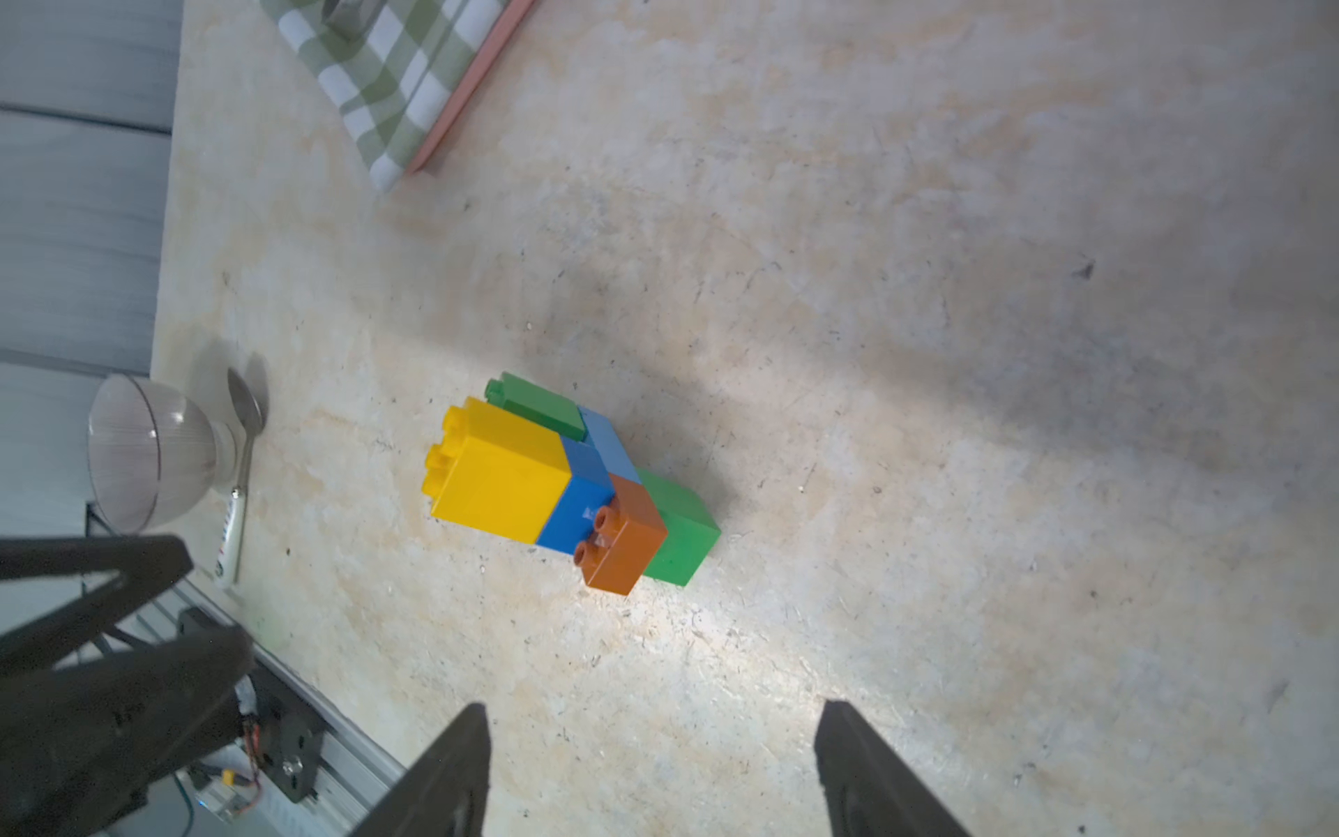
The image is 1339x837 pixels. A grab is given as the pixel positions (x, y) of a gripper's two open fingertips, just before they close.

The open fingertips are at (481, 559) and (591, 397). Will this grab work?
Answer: Yes

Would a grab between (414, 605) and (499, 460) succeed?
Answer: No

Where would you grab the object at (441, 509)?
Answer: [[483, 560], [594, 402]]

